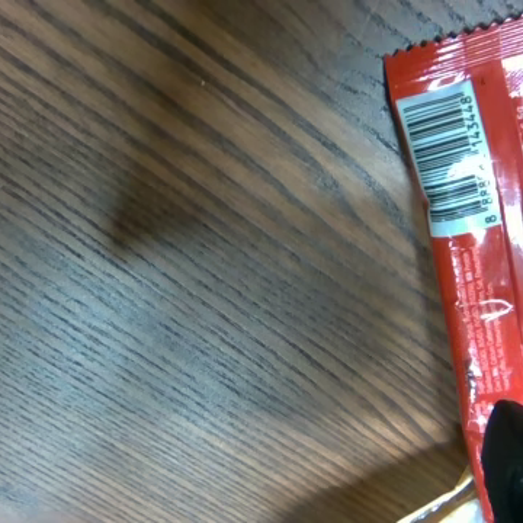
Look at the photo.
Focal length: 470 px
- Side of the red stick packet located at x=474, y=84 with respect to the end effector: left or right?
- Right
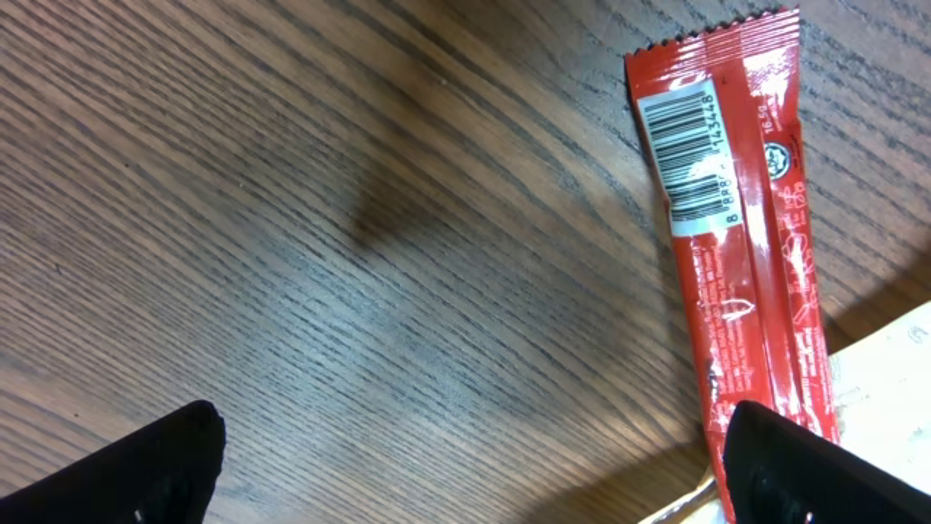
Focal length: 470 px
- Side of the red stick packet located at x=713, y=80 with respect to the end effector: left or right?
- Right
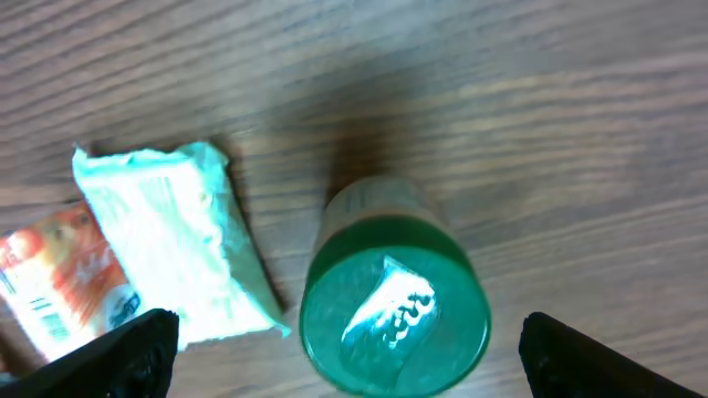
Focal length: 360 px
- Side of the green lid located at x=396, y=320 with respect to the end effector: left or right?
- Right
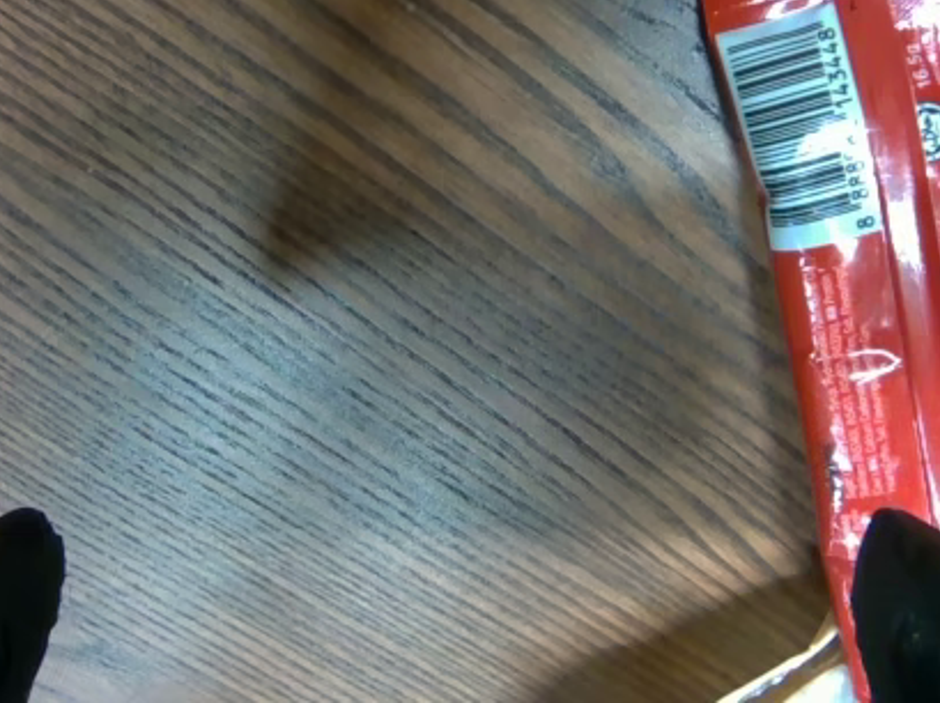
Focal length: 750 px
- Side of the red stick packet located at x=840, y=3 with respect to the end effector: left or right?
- Right
